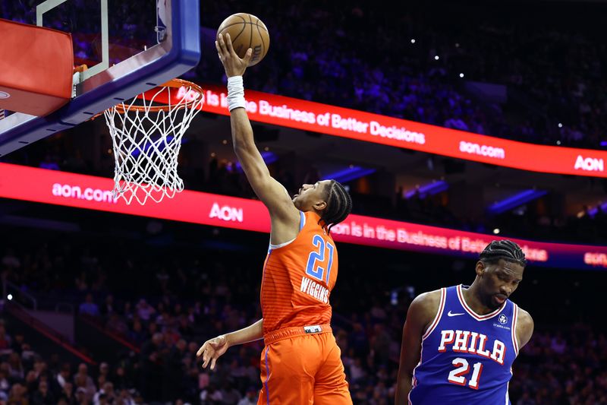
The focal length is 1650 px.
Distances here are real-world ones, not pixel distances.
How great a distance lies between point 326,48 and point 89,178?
39.0ft

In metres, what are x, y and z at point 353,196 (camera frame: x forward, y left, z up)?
(41.78, -1.26, 0.15)

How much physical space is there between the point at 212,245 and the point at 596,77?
600 inches

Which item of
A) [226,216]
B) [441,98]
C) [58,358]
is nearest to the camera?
[58,358]

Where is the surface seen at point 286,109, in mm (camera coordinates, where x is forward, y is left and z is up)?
(33033, 342, 1870)

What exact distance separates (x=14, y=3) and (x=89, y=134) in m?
25.9

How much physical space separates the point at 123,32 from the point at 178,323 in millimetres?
19277

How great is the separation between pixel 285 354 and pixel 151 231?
84.0ft

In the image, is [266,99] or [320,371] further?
[266,99]

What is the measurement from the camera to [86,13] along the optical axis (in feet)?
30.8

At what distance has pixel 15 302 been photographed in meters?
27.5

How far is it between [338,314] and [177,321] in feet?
28.6

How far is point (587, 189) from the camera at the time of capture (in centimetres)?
5103

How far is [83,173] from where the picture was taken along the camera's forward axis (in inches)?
1121

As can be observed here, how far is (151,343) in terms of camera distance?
23.9 meters

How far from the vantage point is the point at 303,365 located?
777 cm

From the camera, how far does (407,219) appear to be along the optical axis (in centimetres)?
3713

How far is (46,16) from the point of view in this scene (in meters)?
9.60

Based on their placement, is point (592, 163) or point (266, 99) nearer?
point (266, 99)

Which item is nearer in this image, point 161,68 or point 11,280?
point 161,68

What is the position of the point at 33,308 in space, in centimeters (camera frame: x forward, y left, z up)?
(2800, 458, -179)

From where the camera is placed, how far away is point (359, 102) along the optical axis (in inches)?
1404

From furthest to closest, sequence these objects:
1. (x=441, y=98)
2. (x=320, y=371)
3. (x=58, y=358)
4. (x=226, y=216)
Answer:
(x=441, y=98), (x=226, y=216), (x=58, y=358), (x=320, y=371)
